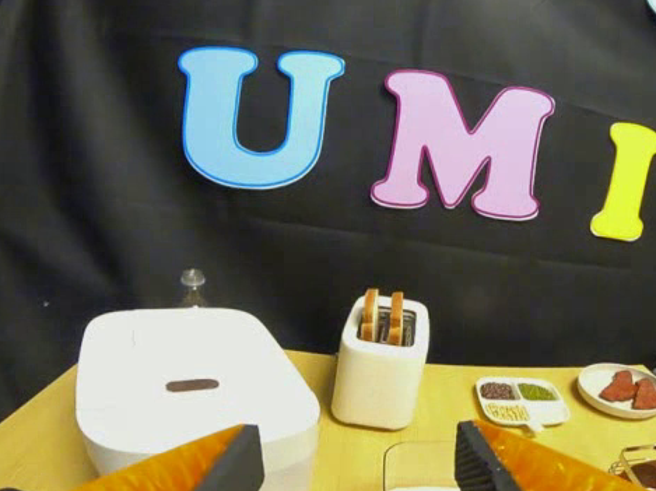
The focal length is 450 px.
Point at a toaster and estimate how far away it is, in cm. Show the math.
Pixel: (381, 365)
Edge pixels: (338, 352), (425, 367)
Size in the image = sqrt((425 - 338)**2 + (367 - 352)**2) = 88 px
Physical size ~ 12.2 cm
Distance from the camera = focal length * physical size / size in the image = 450 * 12.2 / 88 = 62.4 cm
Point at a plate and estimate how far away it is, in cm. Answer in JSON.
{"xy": [625, 392], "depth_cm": 69.3}
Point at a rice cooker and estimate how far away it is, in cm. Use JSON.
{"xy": [185, 399], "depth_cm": 35.1}
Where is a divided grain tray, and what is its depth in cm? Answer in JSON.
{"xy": [521, 399], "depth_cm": 67.7}
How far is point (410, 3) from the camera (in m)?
0.769
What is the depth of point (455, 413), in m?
0.657
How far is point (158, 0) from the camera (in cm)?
72.6
